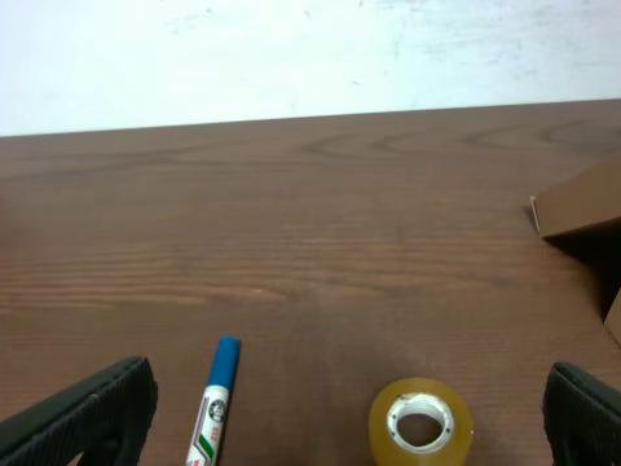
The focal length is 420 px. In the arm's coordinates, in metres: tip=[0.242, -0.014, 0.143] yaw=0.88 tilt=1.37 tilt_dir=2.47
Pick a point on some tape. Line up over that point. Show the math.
Tape: at (415, 395)
Going straight down, the gripper lands: below the image
Offset right in the image ≈ 0.033 m
Offset up in the image ≈ 0.079 m
Image right, in the arm's axes = (cos(yaw), sin(yaw)) = (cos(0.88), sin(0.88)) = (0.637, 0.771)
Image up, in the arm's axes = (-sin(yaw), cos(yaw)) = (-0.771, 0.637)
Move = offset right · image right + offset up · image up = 0.033 · (0.637, 0.771) + 0.079 · (-0.771, 0.637) = (-0.040, 0.076) m
New position = tip + move = (0.242, -0.014) + (-0.040, 0.076) = (0.202, 0.062) m
Length of the move = √((-0.040)² + 0.076²) = 0.086 m
Already lined up (within 0.02 m)? 0.086 ≥ 0.02, so no
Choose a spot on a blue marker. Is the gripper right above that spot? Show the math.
Blue marker: at (217, 395)
Going straight down, the gripper lands: below the image
Offset right in the image ≈ -0.084 m
Offset up in the image ≈ 0.085 m
Image right, in the arm's axes = (cos(yaw), sin(yaw)) = (cos(0.88), sin(0.88)) = (0.637, 0.771)
Image up, in the arm's axes = (-sin(yaw), cos(yaw)) = (-0.771, 0.637)
Move = offset right · image right + offset up · image up = -0.084 · (0.637, 0.771) + 0.085 · (-0.771, 0.637) = (-0.119, -0.011) m
New position = tip + move = (0.242, -0.014) + (-0.119, -0.011) = (0.123, -0.025) m
Length of the move = √((-0.119)² + (-0.011)²) = 0.120 m
Lined up (within 0.02 m)? 0.120 ≥ 0.02, so no
